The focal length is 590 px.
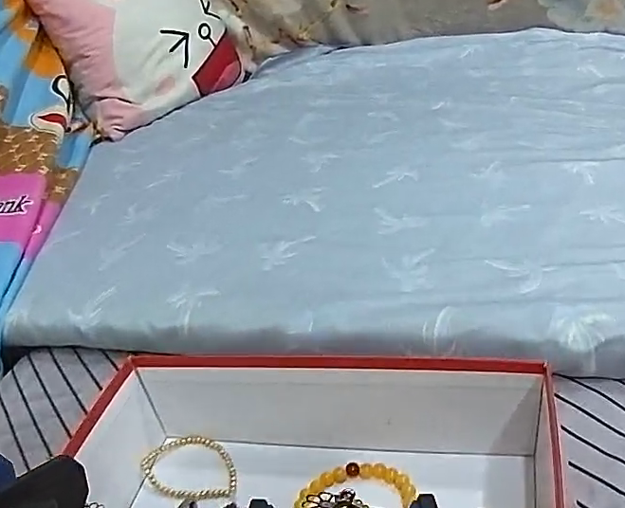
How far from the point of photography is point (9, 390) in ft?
1.404

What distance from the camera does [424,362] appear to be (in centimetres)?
27.7

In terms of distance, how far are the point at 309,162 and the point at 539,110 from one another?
0.997 feet

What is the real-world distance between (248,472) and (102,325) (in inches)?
7.09

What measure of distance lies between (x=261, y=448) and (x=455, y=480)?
0.115m

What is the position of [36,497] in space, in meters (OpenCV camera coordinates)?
(-0.070, 0.057, 0.126)

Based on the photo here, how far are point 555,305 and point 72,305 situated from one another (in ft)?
1.180

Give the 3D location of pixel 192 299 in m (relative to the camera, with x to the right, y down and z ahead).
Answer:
(-0.087, 0.031, 0.421)

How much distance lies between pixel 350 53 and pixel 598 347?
2.745 ft

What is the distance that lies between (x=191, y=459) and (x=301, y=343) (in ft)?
0.325

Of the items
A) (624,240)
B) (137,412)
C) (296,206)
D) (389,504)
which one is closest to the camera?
(389,504)

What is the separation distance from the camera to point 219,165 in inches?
25.95

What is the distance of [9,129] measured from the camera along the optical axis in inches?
28.17

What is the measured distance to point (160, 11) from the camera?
910 millimetres

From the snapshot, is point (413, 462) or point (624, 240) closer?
point (413, 462)

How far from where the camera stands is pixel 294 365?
29.7 centimetres

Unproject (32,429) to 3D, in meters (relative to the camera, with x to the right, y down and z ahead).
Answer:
(-0.205, 0.118, 0.379)

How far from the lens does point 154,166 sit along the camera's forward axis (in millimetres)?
709

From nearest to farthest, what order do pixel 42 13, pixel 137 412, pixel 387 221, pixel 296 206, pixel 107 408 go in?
1. pixel 107 408
2. pixel 137 412
3. pixel 387 221
4. pixel 296 206
5. pixel 42 13

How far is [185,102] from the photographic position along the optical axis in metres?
0.953

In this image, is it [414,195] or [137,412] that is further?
[414,195]

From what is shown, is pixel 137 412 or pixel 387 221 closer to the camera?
pixel 137 412

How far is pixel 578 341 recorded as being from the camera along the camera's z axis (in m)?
0.316
